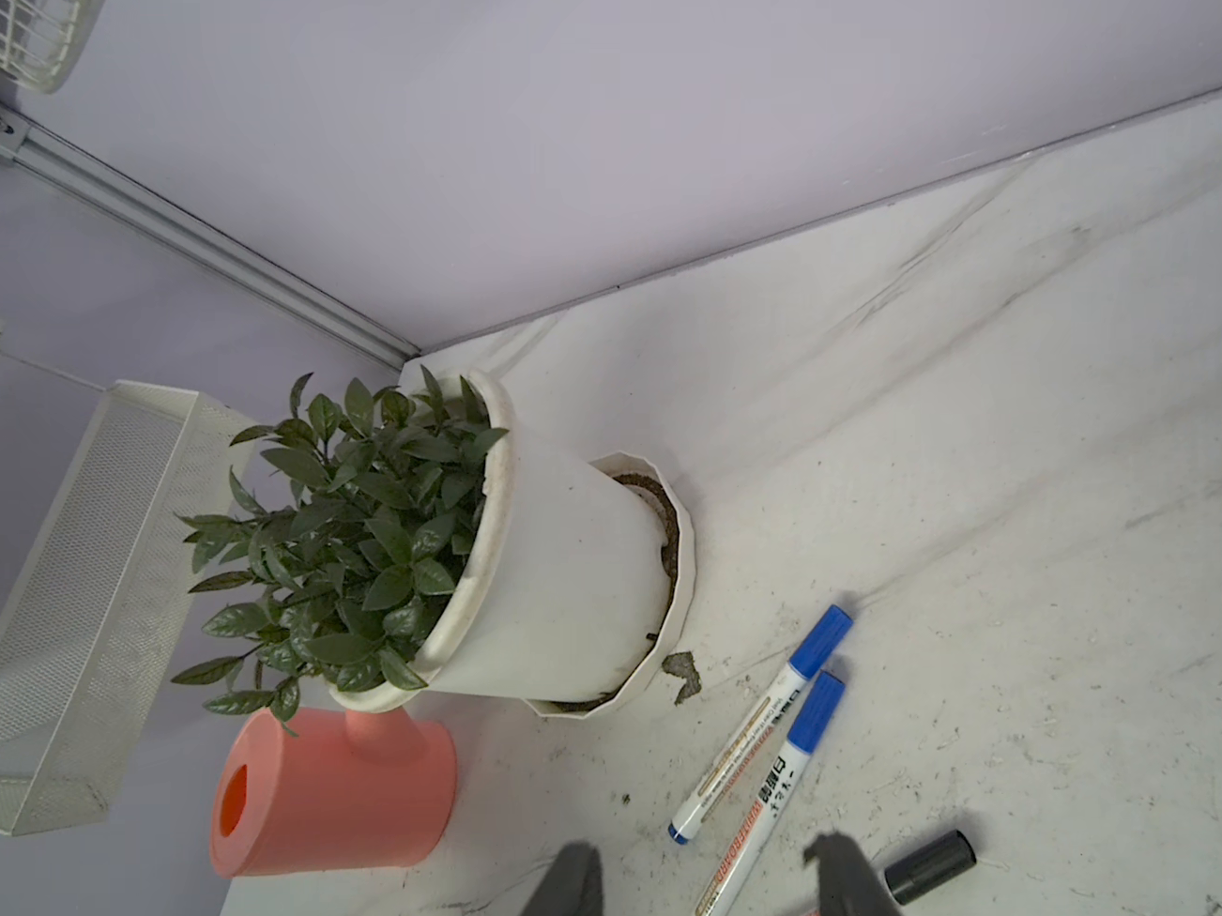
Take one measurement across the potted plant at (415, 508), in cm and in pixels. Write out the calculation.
Actual size ≈ 13.5 cm
Endpoints: (409, 396), (425, 686)
Apparent size = sqrt((425 - 409)^2 + (686 - 396)^2) = 290 px
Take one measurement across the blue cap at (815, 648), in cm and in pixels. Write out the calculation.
Actual size ≈ 3.5 cm
Endpoints: (798, 673), (843, 611)
Apparent size = sqrt((843 - 798)^2 + (673 - 611)^2) = 77 px
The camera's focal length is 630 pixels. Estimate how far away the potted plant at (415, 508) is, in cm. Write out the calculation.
Depth = focal length * actual size / apparent size = 630 * 13.5 / 290 = 29.3 cm
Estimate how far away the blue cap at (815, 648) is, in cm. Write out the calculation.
Depth = focal length * actual size / apparent size = 630 * 3.5 / 77 = 28.6 cm
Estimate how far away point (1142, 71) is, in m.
0.29
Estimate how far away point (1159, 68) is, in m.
0.29
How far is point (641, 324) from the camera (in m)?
0.49
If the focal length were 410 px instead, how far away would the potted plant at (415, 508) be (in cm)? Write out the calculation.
Depth = focal length * actual size / apparent size = 410 * 13.5 / 290 = 19.1 cm
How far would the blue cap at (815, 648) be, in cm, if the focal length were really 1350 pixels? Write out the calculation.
Depth = focal length * actual size / apparent size = 1350 * 3.5 / 77 = 61.4 cm
